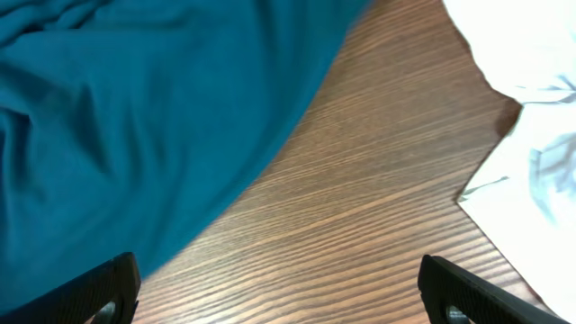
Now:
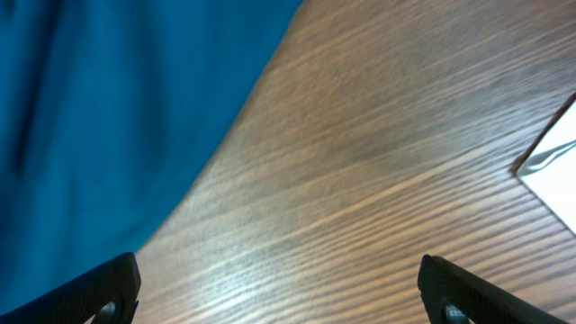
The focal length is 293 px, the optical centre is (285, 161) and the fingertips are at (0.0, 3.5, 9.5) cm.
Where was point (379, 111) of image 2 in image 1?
[364, 147]
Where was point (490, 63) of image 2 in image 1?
[436, 125]
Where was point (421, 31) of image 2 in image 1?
[393, 100]
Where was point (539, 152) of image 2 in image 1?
[470, 188]
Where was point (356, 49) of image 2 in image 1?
[351, 106]
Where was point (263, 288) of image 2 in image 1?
[267, 276]
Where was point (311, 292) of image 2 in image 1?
[304, 283]
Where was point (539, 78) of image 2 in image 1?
[467, 138]
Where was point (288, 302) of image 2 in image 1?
[285, 291]
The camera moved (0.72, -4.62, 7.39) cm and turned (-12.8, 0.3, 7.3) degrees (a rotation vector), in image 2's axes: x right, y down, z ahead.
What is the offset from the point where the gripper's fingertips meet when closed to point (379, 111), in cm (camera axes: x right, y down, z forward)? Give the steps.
In image 1: (364, 147)
Lens distortion: small
Without the rotation = (364, 147) rotated by (12.8, -0.3, -7.3) degrees = (359, 69)
Disparity in y = 69 − 111 = -42 px
Pixels from centre = 69 − 161 = -92 px
Depth = (focal length × move down − pixels from centre × move ahead) / disparity = (293 × (-4.62) − (-92) × 7.39) / (-42) = (-1353.66 − (-679.88)) / (-42) = -673.78 / (-42) = 16.0 cm
Right of the camera = (x − centre x) × depth / focal length = (379 − 285) × 16.0 / 293 = 5.1 cm
Down from the camera = (y − centre y) × depth / focal length = (111 − 161) × 16.0 / 293 = -2.7 cm
Offset = (right, down, depth) − fingertips = (5.1, -2.7, 16.0) − (0.0, 3.5, 9.5) = (5.1, -6.2, 6.5) cm
Between the fingers? no
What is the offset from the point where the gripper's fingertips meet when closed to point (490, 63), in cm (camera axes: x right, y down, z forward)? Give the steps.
In image 1: (436, 125)
Lens distortion: small
Without the rotation = (436, 125) rotated by (12.8, -0.3, -7.3) degrees = (433, 35)
Disparity in x = 433 − 490 = -57 px
Pixels from centre = 433 − 285 = 148 px
Depth = (focal length × move right − pixels from centre × move ahead) / disparity = (293 × 0.72 − 148 × 7.39) / (-57) = (210.96 − 1093.72) / (-57) = -882.76 / (-57) = 15.5 cm
Right of the camera = (x − centre x) × depth / focal length = (490 − 285) × 15.5 / 293 = 10.8 cm
Down from the camera = (y − centre y) × depth / focal length = (63 − 161) × 15.5 / 293 = -5.2 cm
Offset = (right, down, depth) − fingertips = (10.8, -5.2, 15.5) − (0.0, 3.5, 9.5) = (10.8, -8.7, 6.0) cm
Between the fingers? no
